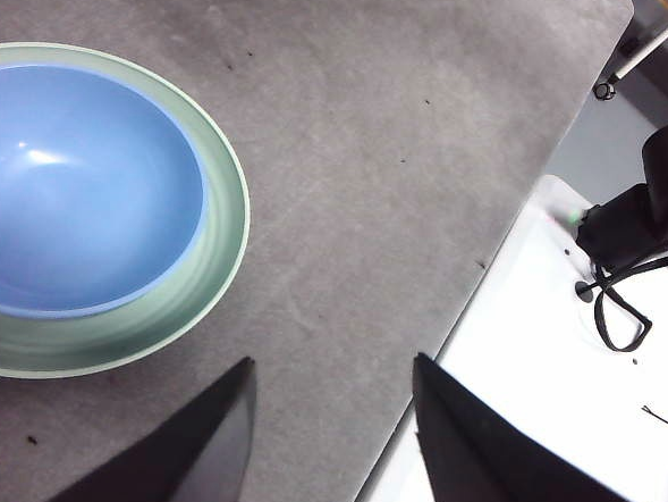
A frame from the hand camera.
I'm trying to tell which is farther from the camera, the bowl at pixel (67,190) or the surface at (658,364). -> The surface at (658,364)
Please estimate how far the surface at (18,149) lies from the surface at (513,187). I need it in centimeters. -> 38.8 cm
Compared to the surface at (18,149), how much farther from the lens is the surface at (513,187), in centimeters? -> 18.9 cm
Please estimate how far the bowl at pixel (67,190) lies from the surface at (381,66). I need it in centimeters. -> 29.1 cm
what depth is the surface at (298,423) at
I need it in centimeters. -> 30.4 cm
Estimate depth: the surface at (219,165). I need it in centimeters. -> 31.6 cm
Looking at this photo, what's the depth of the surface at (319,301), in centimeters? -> 34.3 cm
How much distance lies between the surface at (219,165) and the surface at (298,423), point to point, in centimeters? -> 16.2 cm
